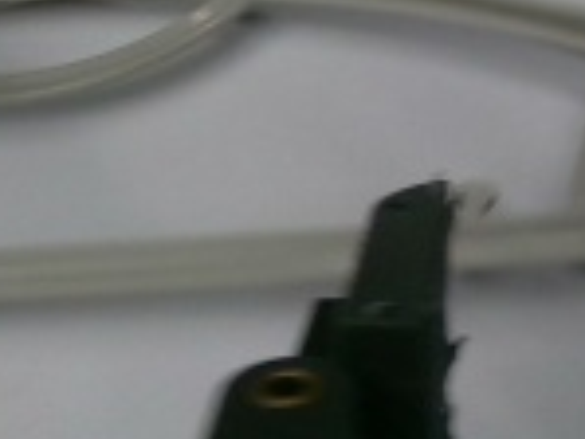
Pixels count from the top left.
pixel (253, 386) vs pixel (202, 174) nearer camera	pixel (253, 386)
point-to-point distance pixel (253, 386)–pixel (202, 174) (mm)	143
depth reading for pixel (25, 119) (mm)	233
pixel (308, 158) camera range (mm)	210
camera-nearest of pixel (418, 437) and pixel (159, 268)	pixel (418, 437)
